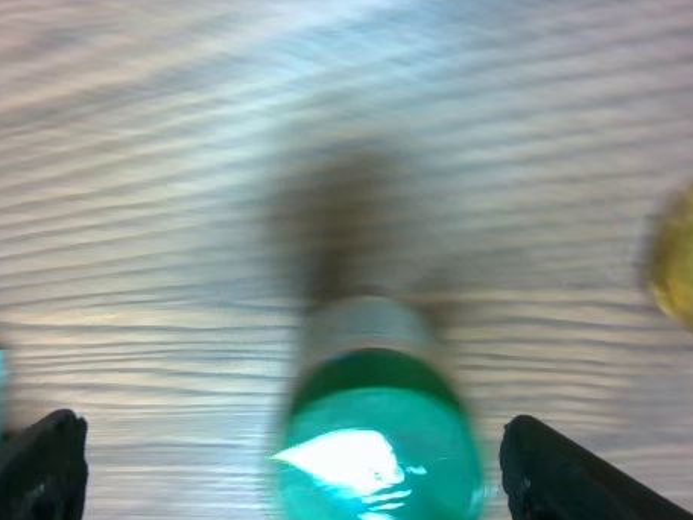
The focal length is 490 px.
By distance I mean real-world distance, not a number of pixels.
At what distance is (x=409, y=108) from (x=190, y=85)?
0.09m

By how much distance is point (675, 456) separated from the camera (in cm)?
23.6

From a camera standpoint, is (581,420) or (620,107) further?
(581,420)

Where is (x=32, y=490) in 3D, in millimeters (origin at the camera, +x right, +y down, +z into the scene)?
(-49, 36, 73)

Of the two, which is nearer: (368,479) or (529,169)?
(368,479)

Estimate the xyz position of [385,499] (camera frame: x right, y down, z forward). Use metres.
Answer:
(0.008, 0.048, 0.099)

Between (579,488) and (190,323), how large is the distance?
181 millimetres

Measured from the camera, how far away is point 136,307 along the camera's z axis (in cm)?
21.8

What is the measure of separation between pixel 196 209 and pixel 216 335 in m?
0.06

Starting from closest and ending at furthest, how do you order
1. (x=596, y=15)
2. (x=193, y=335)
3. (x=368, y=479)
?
(x=368, y=479) < (x=596, y=15) < (x=193, y=335)

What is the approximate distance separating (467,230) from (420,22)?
8.4 centimetres

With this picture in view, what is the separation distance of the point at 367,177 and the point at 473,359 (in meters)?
0.09

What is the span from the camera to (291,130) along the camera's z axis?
7.85 inches

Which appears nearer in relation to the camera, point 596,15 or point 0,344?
point 596,15

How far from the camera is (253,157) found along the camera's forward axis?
0.663 ft

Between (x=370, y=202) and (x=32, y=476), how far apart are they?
157 mm

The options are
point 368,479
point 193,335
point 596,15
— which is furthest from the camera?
point 193,335

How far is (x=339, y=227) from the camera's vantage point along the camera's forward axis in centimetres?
21.0

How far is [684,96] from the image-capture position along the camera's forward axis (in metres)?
0.20

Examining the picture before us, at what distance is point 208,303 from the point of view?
21.8 centimetres

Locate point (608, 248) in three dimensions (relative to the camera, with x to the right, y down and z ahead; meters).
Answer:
(0.108, -0.005, 0.212)

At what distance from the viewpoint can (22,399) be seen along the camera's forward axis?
230 mm

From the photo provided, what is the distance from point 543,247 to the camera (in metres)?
0.21
